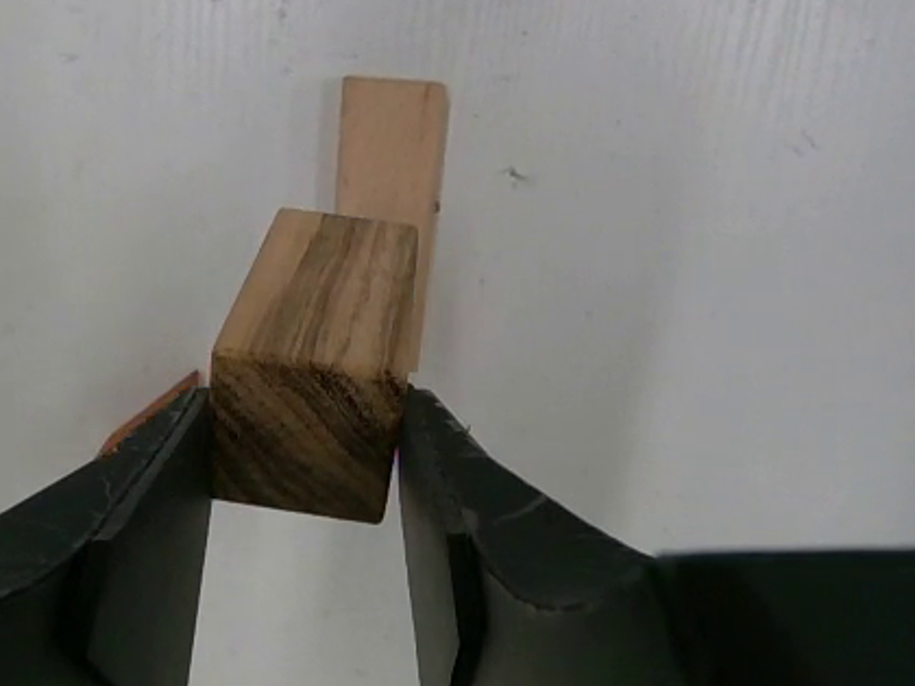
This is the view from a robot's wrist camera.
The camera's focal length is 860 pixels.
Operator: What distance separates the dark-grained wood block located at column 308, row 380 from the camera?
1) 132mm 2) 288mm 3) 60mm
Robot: 1
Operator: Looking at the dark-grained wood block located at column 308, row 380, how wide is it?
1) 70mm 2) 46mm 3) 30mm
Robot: 3
